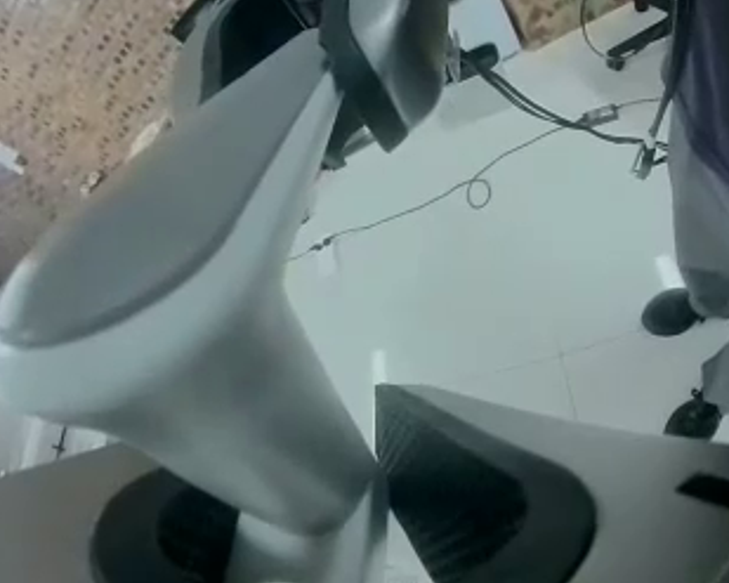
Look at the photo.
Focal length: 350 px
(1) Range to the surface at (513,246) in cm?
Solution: The scene depth at the surface at (513,246) is 114.3 centimeters.
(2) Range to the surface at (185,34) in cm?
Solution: The scene depth at the surface at (185,34) is 109.8 centimeters.
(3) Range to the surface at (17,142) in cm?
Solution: The scene depth at the surface at (17,142) is 187.1 centimeters.
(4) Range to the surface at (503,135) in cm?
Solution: The scene depth at the surface at (503,135) is 129.2 centimeters.
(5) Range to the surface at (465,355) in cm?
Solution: The scene depth at the surface at (465,355) is 112.5 centimeters.
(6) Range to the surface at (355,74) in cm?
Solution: The scene depth at the surface at (355,74) is 6.3 centimeters.
